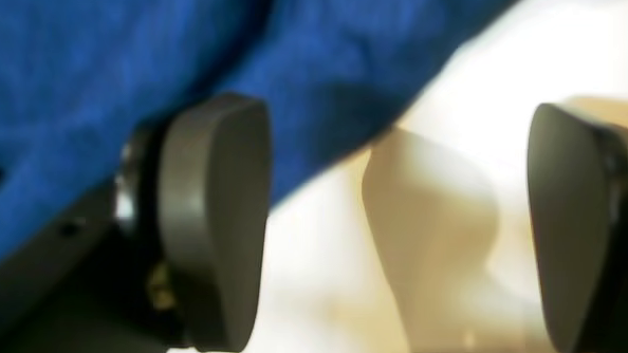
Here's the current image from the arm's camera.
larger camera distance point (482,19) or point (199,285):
Point (482,19).
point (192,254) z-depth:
86 mm.
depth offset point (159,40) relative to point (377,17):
38 mm.
